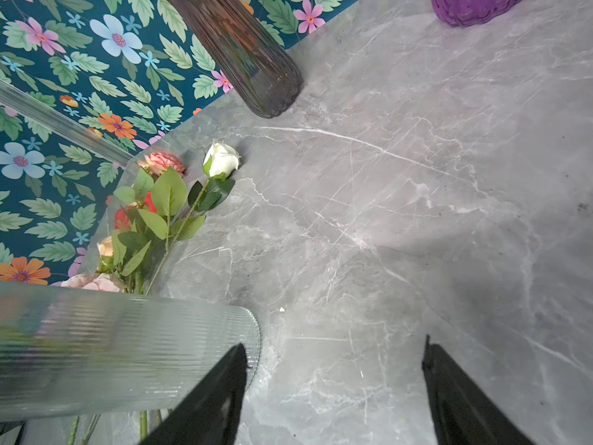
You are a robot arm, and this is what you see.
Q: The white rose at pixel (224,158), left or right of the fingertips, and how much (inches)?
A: Probably 6.4 inches to the left.
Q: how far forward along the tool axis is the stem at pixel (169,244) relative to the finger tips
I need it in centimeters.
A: That'd be 26.8 centimeters.
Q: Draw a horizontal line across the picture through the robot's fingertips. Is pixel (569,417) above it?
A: No.
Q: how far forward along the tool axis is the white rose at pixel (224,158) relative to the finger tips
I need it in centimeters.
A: 31.8 centimeters more.
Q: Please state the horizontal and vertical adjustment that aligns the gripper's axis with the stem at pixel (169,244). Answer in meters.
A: It's 0.252 meters to the left and 0.126 meters down in the gripper's frame.
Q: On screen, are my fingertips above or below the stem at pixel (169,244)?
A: The fingertips appear below the stem at pixel (169,244) in the image.
